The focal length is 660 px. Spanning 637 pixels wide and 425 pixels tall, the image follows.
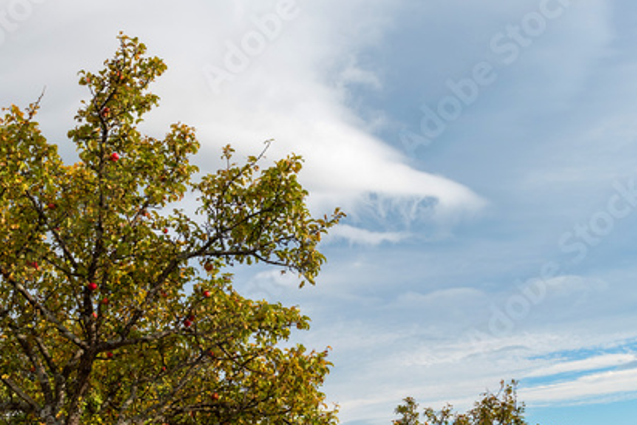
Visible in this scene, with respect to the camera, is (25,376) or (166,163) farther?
(25,376)

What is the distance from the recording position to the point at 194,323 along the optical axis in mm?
10285

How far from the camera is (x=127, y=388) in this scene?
11.9 metres

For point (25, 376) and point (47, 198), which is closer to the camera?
point (47, 198)

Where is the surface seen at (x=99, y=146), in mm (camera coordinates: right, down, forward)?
(-3224, -871, 10504)

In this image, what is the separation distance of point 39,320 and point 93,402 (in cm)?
162

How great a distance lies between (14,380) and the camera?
11.7 metres

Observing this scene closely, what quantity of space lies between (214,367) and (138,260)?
92.7 inches

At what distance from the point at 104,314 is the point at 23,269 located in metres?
1.26

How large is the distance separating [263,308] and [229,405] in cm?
222

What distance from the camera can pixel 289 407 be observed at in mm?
11294

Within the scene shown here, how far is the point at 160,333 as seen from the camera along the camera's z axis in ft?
34.5

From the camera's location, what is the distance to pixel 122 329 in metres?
10.3

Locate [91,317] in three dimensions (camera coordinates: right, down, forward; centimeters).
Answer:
(-346, 173, 1039)

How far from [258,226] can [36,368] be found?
407 cm

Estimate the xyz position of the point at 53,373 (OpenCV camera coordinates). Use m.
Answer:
(-4.32, 2.75, 10.98)

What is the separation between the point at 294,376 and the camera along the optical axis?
1108 cm

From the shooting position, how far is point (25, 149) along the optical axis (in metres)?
10.7

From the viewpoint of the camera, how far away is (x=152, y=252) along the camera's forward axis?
10.4 m

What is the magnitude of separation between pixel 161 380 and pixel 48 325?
2.01m
